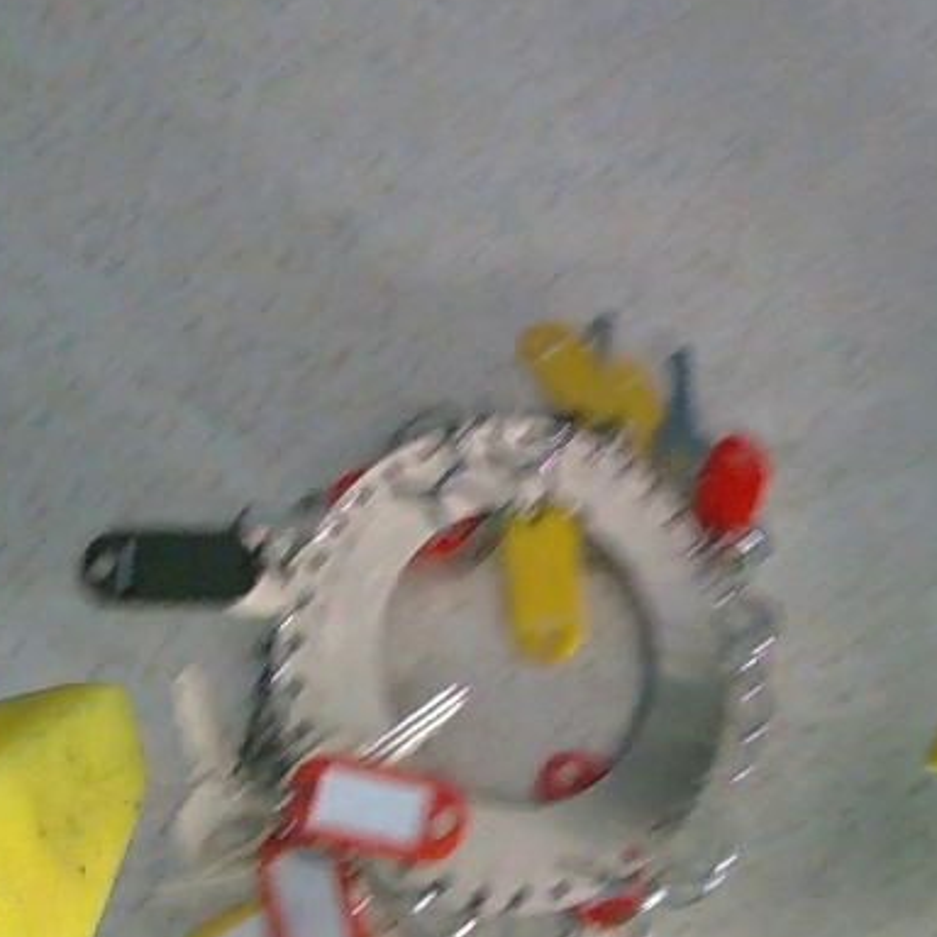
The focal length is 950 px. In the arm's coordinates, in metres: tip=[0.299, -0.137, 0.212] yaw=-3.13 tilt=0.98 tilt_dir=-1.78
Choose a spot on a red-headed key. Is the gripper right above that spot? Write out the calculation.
Red-headed key: pixel (352, 806)
Spot straight below the gripper: (395, 822)
Error right in the picture: about -0.012 m
Error up in the picture: about 0.004 m
Picture right, in the arm's axes = (cos(yaw), sin(yaw)) = (cos(-3.13), sin(-3.13)) = (-1.000, -0.012)
Picture up, in the arm's axes = (-sin(yaw), cos(yaw)) = (0.012, -1.000)
Move = error right * picture right + error up * picture up = -0.012 * (-1.000, -0.012) + 0.004 * (0.012, -1.000) = (0.012, -0.004) m
Goal = tip + move = (0.299, -0.137) + (0.012, -0.004) = (0.311, -0.141) m
Length of the move = sqrt(0.012^2 + (-0.004)^2) = 0.013 m
Lined up (within 0.02 m)? 0.013 < 0.02, so yes
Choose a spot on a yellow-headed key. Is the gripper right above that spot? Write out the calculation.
Yellow-headed key: pixel (540, 547)
Spot straight below the gripper: (395, 822)
Error right in the picture: about 0.037 m
Error up in the picture: about 0.080 m
Picture right, in the arm's axes = (cos(yaw), sin(yaw)) = (cos(-3.13), sin(-3.13)) = (-1.000, -0.012)
Picture up, in the arm's axes = (-sin(yaw), cos(yaw)) = (0.012, -1.000)
Move = error right * picture right + error up * picture up = 0.037 * (-1.000, -0.012) + 0.080 * (0.012, -1.000) = (-0.036, -0.080) m
Goal = tip + move = (0.299, -0.137) + (-0.036, -0.080) = (0.263, -0.217) m
Length of the move = sqrt((-0.036)^2 + (-0.080)^2) = 0.088 m
Lined up (within 0.02 m)? 0.088 >= 0.02, so no
